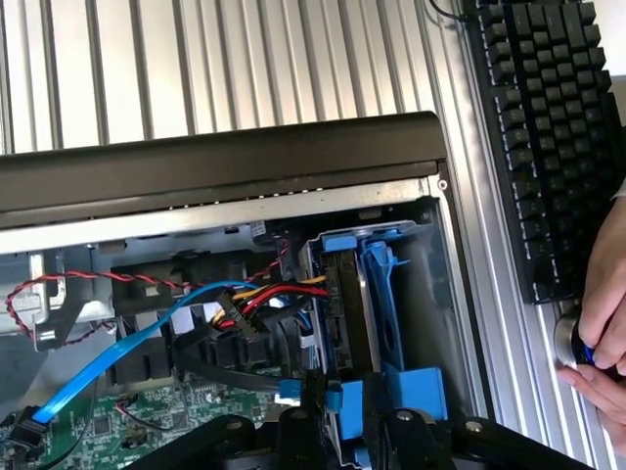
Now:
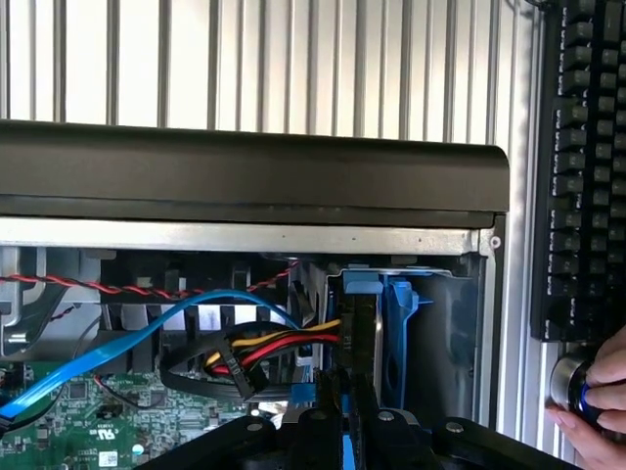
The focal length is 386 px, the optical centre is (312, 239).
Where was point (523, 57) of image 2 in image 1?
[456, 61]
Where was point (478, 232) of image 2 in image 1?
[426, 179]
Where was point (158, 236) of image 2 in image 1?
[158, 223]
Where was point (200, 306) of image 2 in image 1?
[205, 306]
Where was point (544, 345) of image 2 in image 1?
[538, 308]
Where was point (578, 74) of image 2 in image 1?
[503, 64]
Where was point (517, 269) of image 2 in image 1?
[497, 243]
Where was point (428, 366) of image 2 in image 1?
[420, 321]
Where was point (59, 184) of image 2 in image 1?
[71, 194]
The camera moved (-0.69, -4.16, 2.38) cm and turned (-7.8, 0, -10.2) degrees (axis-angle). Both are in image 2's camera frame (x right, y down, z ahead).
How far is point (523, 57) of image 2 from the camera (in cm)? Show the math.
Same point in image 1: (456, 61)
Lens distortion: small
Without the rotation = (456, 61) rotated by (7.8, 0, 10.2) degrees = (503, 24)
Shift in y = 24 - 57 = -33 px
Pixels from centre = 24 - 239 = -215 px
Depth = (focal length * move down - pixels from centre * move ahead) / shift = (386 * (-4.16) - (-215) * 2.38) / (-33) = (-1605.76 - (-511.7)) / (-33) = -1094.06 / (-33) = 33.2 cm
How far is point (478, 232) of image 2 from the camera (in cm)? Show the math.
Same point in image 1: (426, 179)
Lens distortion: small
Without the rotation = (426, 179) rotated by (7.8, 0, 10.2) degrees = (443, 146)
Shift in y = 146 - 232 = -86 px
Pixels from centre = 146 - 239 = -93 px
Depth = (focal length * move down - pixels from centre * move ahead) / shift = (386 * (-4.16) - (-93) * 2.38) / (-86) = (-1605.76 - (-221.34)) / (-86) = -1384.42 / (-86) = 16.1 cm
